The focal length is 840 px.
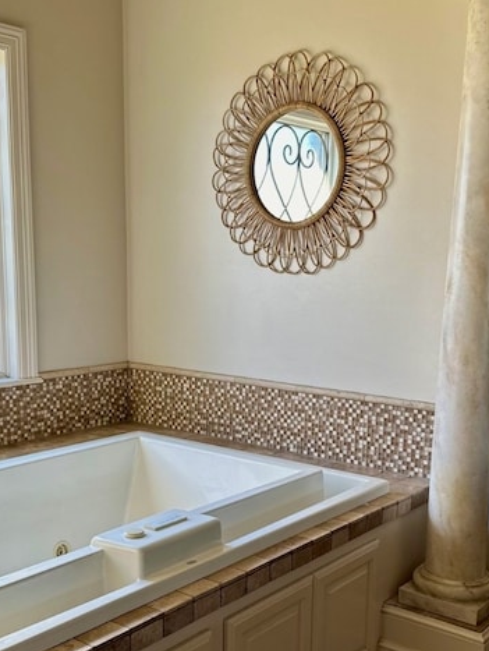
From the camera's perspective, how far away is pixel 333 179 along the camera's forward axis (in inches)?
127

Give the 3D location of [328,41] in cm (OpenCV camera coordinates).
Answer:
(31, -105, 322)

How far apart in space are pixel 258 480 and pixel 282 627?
2.98 feet

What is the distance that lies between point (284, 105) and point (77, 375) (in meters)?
1.43

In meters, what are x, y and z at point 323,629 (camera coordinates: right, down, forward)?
(0.24, 0.93, 2.49)

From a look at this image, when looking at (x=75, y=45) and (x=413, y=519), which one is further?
(x=75, y=45)

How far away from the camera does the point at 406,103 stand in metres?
3.05

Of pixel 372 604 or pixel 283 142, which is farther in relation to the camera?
pixel 283 142

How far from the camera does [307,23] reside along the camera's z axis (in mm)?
3268

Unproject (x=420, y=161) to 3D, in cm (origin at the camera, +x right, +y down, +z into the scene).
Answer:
(62, -58, 302)

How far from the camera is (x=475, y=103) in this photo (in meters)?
2.60

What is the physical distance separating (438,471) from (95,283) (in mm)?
1759

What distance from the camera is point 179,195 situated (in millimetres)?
3677

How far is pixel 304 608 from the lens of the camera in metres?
2.40

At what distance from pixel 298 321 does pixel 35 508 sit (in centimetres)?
125

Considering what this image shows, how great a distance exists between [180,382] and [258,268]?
2.16 ft

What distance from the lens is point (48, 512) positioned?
3097 mm

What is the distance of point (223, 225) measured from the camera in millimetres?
3543

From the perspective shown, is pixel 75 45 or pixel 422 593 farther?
pixel 75 45

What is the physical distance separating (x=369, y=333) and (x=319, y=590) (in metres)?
1.08

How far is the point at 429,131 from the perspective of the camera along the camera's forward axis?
3000mm
